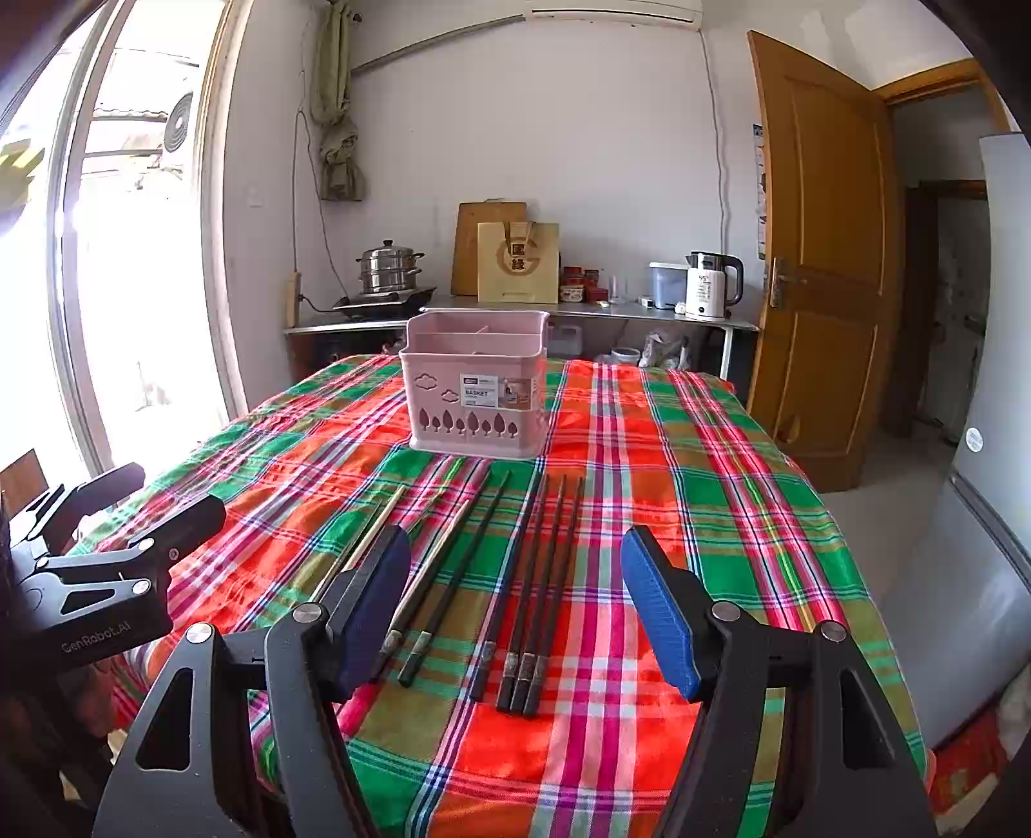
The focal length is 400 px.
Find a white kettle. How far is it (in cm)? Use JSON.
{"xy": [707, 301], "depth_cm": 117.7}
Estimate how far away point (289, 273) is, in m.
1.403
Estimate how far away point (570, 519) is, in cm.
31.6
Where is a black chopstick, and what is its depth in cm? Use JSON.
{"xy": [438, 615], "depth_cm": 23.1}
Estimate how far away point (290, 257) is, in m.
1.388
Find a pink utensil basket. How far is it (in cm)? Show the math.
Location: (474, 368)
Edge pixels: (404, 384), (544, 385)
Size in pixels = sqrt((544 - 404)**2 + (385 - 384)**2) = 140 px
Actual size ~ 14.7 cm
Depth = focal length * actual size / size in pixels = 400 * 14.7 / 140 = 42.0 cm
